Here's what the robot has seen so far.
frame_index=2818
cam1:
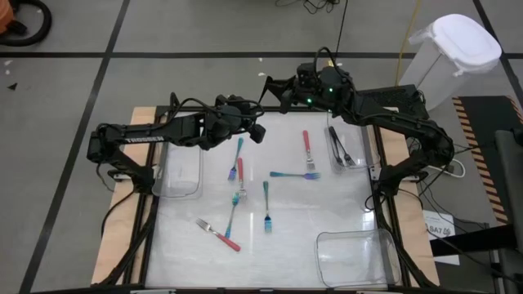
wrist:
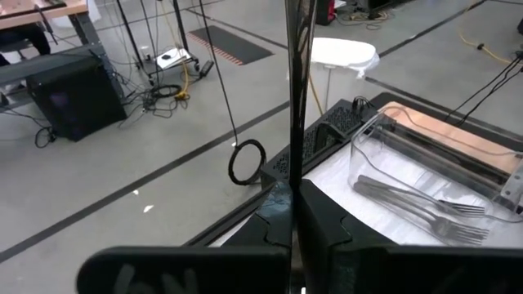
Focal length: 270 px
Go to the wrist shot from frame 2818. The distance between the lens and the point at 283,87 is 2.5 meters.
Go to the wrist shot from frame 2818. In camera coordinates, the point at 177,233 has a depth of 1.4 meters.
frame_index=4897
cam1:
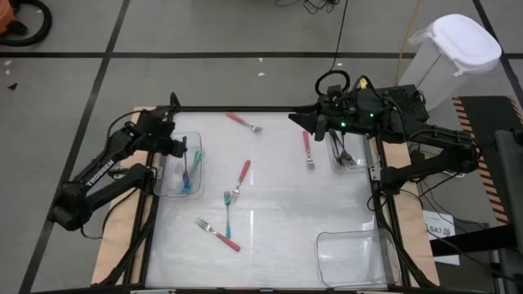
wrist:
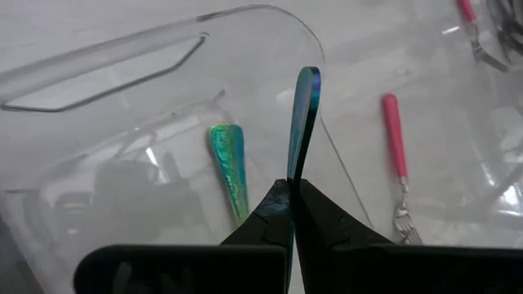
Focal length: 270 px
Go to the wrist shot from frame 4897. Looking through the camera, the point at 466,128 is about 0.4 meters away.
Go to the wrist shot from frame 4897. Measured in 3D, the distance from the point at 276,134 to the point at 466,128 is 0.3 meters.
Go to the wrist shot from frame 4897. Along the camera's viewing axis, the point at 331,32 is 0.3 meters out.
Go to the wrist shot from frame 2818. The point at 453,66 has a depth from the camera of 2.7 meters.
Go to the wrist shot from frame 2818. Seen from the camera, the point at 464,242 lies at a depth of 0.4 meters.
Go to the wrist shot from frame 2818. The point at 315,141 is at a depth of 0.7 meters.
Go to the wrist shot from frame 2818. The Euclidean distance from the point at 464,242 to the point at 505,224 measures 0.1 meters.
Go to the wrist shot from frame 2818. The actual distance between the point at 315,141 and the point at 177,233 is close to 1.1 meters.
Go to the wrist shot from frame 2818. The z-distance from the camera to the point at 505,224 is 0.4 meters.
